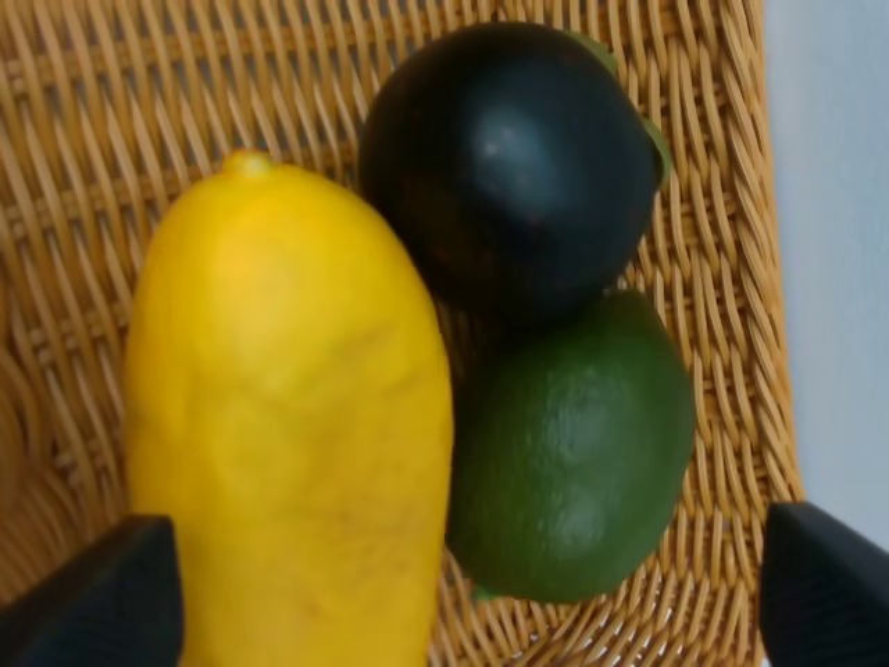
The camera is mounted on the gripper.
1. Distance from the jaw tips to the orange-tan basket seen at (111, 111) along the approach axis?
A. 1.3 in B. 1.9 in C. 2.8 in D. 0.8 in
C
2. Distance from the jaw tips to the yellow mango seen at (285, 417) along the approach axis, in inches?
0.7 in
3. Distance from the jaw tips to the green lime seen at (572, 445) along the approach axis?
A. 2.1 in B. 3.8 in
A
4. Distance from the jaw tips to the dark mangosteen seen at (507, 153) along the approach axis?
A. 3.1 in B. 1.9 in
B
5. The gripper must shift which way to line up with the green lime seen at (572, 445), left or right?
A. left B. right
B
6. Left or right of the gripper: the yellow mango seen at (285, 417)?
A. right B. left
B
